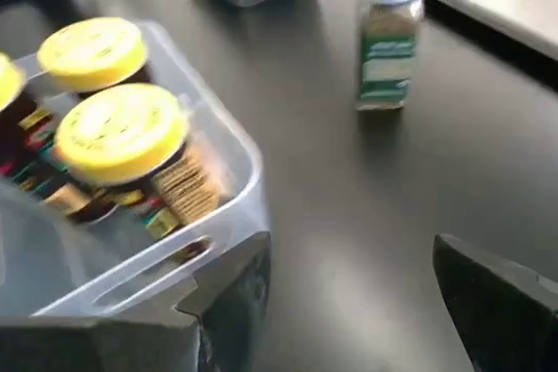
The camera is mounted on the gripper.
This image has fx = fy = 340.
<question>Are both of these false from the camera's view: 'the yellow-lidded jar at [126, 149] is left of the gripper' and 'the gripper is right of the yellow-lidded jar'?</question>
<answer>no</answer>
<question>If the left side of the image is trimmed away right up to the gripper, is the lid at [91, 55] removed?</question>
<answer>yes</answer>
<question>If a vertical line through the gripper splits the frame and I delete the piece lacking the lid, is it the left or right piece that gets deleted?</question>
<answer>right</answer>
